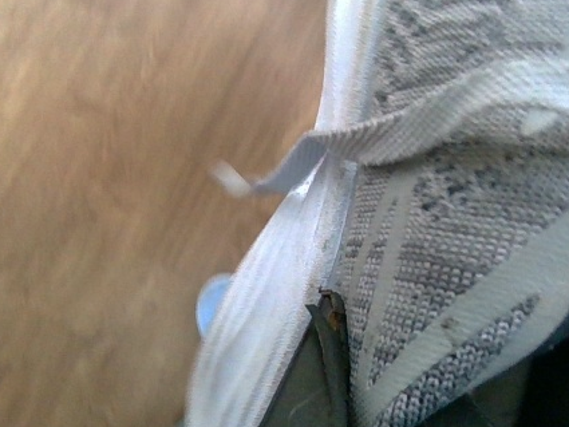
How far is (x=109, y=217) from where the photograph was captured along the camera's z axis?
0.69 metres

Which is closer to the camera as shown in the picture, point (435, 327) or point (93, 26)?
point (435, 327)

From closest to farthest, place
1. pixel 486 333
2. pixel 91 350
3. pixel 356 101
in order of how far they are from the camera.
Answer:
pixel 486 333 < pixel 356 101 < pixel 91 350

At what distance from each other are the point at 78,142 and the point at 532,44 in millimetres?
710

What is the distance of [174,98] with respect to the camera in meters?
0.71

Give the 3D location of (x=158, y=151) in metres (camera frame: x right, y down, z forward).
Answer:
(-0.163, -0.081, 0.699)

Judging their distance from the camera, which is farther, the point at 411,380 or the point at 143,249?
the point at 143,249

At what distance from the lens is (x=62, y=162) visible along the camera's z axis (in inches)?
27.91

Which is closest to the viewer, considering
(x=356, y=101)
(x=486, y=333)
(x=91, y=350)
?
(x=486, y=333)

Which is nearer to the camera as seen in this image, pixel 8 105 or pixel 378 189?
pixel 378 189

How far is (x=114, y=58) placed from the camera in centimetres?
72.6

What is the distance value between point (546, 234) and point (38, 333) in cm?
72.0

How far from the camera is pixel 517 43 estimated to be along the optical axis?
3.02 inches

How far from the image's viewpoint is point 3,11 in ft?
2.48

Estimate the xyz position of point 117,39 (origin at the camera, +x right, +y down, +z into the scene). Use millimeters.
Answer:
(-229, -239, 730)

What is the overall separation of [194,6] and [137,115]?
17.3 cm

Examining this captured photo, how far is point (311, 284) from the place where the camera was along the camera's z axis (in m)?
0.11

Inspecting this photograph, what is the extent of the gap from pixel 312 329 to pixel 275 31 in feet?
2.25

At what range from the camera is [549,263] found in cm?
6.5

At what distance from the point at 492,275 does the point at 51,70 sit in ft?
2.55

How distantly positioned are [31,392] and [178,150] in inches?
13.81

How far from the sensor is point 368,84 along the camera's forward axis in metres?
0.10

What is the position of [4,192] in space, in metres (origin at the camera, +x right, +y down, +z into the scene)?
(-0.368, -0.029, 0.712)
